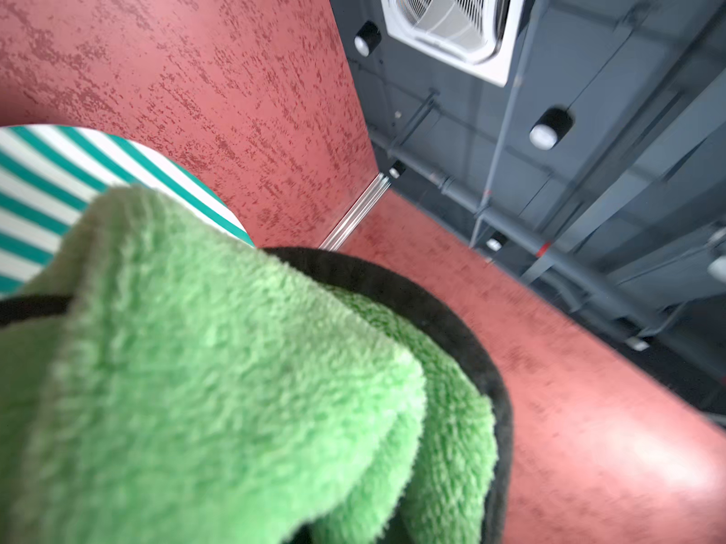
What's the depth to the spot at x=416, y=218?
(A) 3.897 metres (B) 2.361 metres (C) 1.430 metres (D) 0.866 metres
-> D
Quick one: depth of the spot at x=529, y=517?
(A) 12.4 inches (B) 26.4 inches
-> B
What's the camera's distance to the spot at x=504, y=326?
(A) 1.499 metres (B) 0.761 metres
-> B
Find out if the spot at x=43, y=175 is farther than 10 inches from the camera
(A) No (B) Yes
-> A
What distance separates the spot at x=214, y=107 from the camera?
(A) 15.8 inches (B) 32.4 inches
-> A
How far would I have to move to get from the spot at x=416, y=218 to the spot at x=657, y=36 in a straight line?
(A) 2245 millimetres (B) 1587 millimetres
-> A
